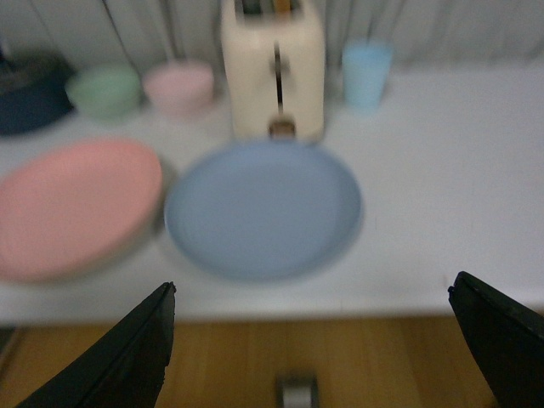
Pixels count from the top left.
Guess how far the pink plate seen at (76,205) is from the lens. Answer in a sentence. The distance between the lens and the pink plate seen at (76,205) is 0.466 m.
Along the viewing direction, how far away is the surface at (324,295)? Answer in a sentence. The range from the camera to the surface at (324,295) is 0.351 m.
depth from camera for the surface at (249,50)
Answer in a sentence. Seen from the camera, the surface at (249,50) lies at a depth of 0.404 m.
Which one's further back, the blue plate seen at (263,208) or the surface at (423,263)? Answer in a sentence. Of the blue plate seen at (263,208) and the surface at (423,263), the camera is farther from the blue plate seen at (263,208).
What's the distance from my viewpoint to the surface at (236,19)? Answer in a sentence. The camera is separated from the surface at (236,19) by 0.422 m.
